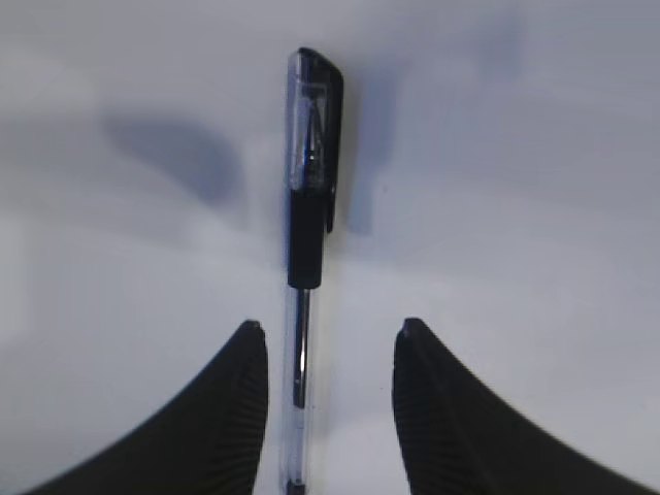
Is the gripper's aim off the pen at [315, 88] by no more than 0.03 m?
No
how far in front of the tool tip is the pen at [315, 88], along the approach
0.042 m
